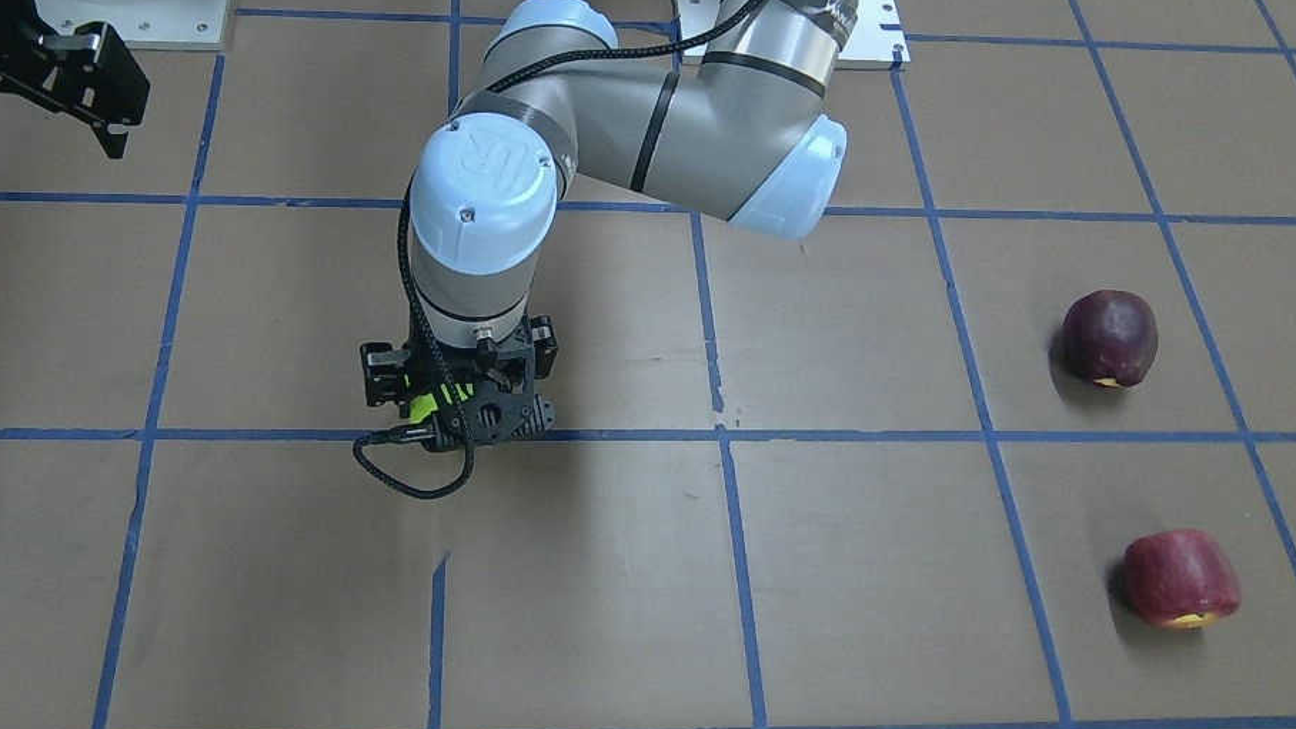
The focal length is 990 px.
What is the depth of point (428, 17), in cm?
109.0
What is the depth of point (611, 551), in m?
0.808
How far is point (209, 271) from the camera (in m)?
0.922
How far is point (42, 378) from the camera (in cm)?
86.2
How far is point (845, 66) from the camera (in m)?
1.085
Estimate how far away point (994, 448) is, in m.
0.868
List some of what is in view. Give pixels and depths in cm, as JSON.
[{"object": "dark red apple", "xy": [1114, 341], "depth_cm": 85.9}, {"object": "bright red apple", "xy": [1175, 579], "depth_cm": 75.5}]
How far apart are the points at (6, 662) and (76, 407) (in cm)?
20.7
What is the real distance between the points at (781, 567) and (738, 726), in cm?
13.0
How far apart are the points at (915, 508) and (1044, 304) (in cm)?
25.9
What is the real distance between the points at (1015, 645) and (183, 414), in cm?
70.7
